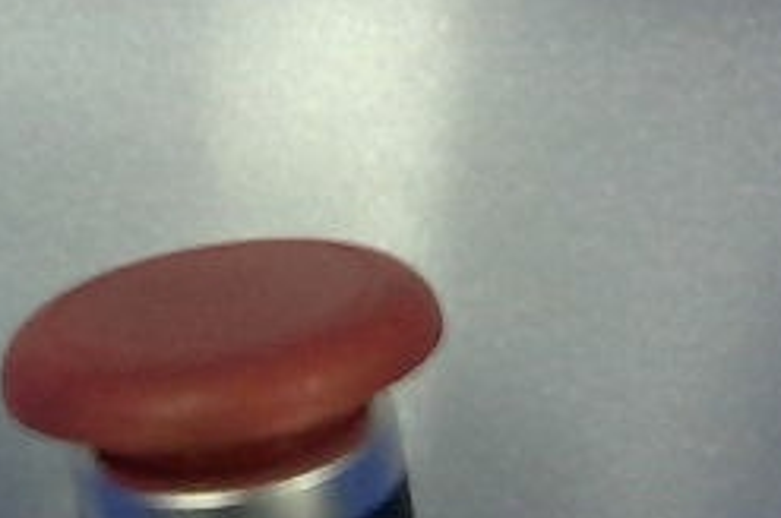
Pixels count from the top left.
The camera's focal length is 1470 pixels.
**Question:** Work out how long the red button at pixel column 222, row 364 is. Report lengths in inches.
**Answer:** 1.7

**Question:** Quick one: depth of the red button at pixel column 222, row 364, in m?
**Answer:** 0.136

